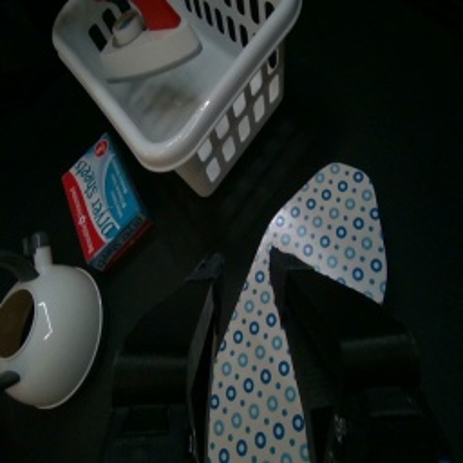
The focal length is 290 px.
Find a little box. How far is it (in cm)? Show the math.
Position in the image: (103, 196)
Endpoints: (79, 160), (123, 251)
Size in the image = √((123 − 79)² + (251 − 160)²) = 101 px
Physical size ≈ 13.0 cm
Distance = focal length × physical size ÷ size in the image = 290 × 13.0 ÷ 101 = 37.3 cm
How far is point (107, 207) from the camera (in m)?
0.359
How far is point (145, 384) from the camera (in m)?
0.070
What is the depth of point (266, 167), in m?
0.348
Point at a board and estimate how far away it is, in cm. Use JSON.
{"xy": [324, 230], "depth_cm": 25.9}
